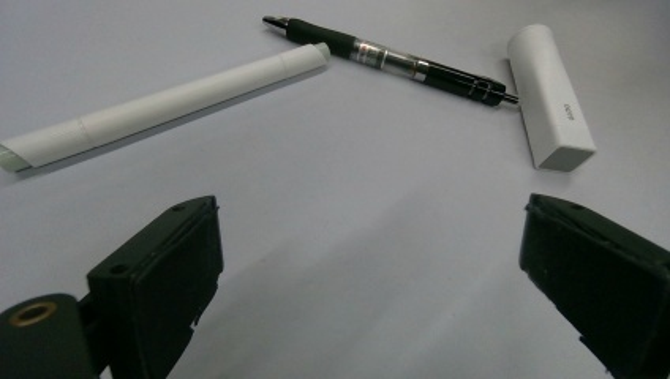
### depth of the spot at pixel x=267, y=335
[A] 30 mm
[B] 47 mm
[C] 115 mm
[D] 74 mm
C

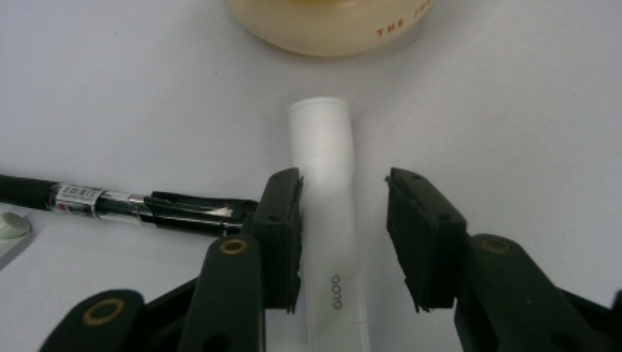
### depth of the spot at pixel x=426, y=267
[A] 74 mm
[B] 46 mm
A

